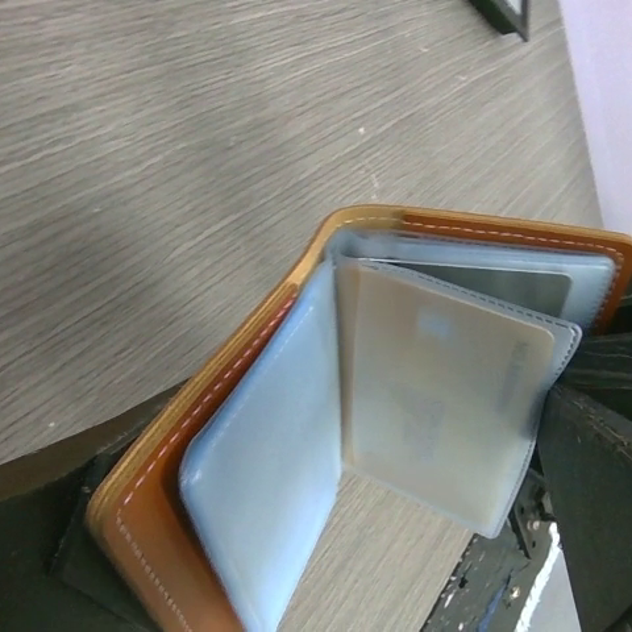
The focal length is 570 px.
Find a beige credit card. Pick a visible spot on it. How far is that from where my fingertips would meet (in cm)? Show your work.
Where the fingertips would meet: at (372, 387), depth ≈ 14.9 cm
Beige credit card: at (452, 356), depth ≈ 13.4 cm
Ahead = object depth − fingertip depth = 13.4 − 14.9 = -1.5 cm
Right of the fingertips ≈ 1.9 cm
Down from the fingertips ≈ -0.9 cm
Total distance = √(ahead² + right² + down²) = √((-1.5)² + 1.9² + (-0.9)²) = 2.6 cm
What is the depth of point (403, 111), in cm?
35.9
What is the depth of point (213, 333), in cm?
24.8
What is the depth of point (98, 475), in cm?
8.5
